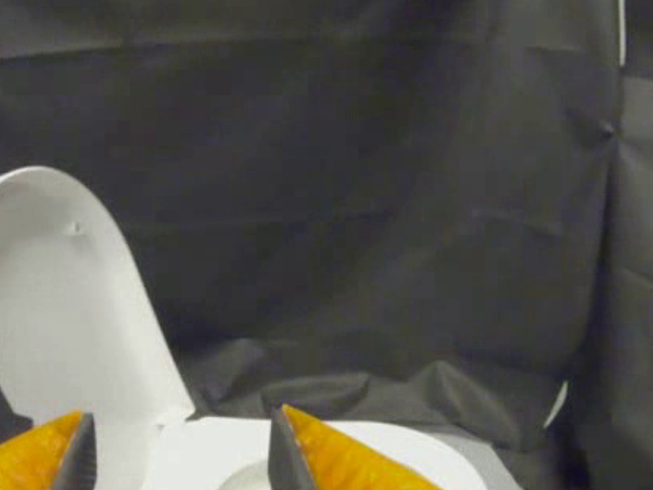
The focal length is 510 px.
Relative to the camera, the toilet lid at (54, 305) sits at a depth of 43.7 cm.
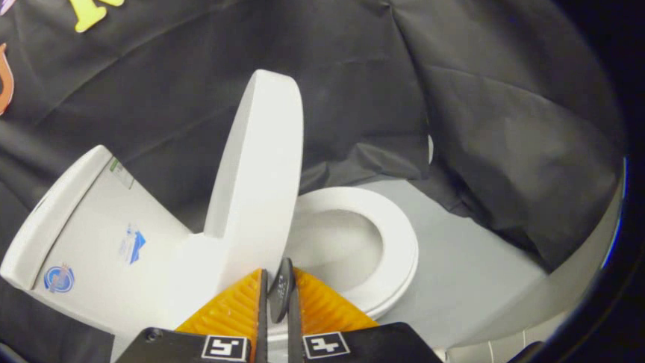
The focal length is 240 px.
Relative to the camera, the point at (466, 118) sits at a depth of 64.6 cm.
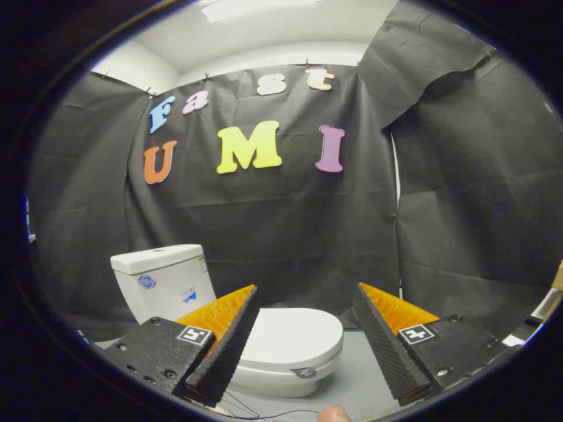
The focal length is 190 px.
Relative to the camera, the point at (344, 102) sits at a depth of 94.2 cm.
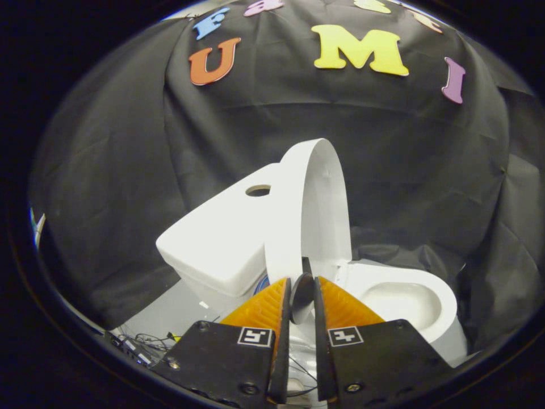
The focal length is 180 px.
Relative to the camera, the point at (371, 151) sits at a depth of 72.4 cm.
